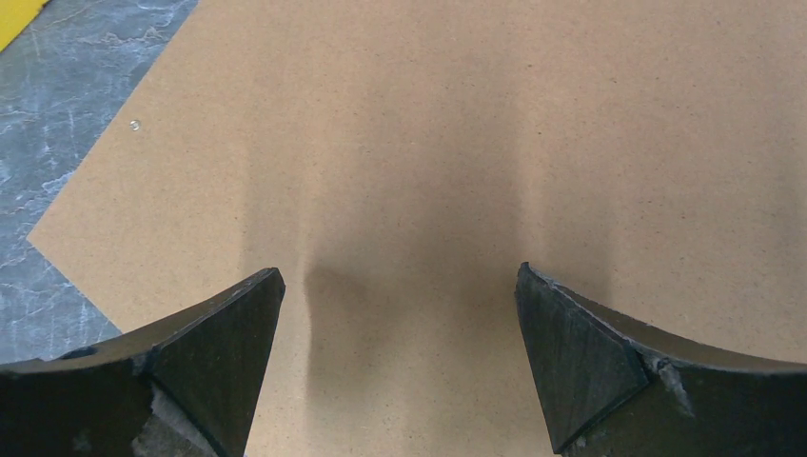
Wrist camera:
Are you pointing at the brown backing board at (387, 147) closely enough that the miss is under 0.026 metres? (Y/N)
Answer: Y
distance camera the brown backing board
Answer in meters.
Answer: 0.171 metres
